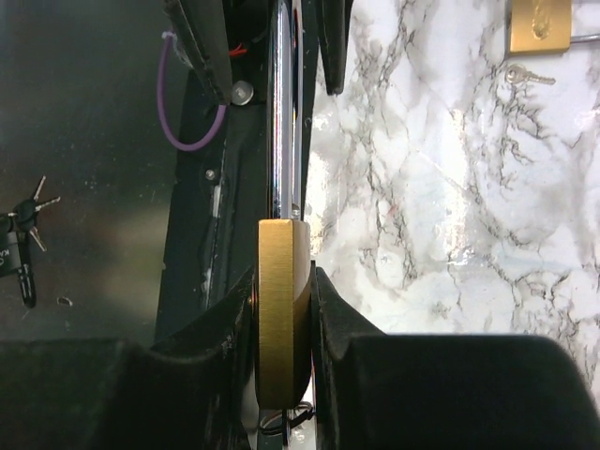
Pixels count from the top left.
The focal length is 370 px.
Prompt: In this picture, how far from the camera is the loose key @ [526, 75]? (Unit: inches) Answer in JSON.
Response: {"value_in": 14}

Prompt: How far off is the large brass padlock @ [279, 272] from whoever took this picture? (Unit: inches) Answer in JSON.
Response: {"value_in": 3}

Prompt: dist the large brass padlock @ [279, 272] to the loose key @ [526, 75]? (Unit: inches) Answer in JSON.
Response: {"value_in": 15}

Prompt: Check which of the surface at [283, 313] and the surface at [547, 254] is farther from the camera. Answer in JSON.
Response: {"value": "surface at [547, 254]"}

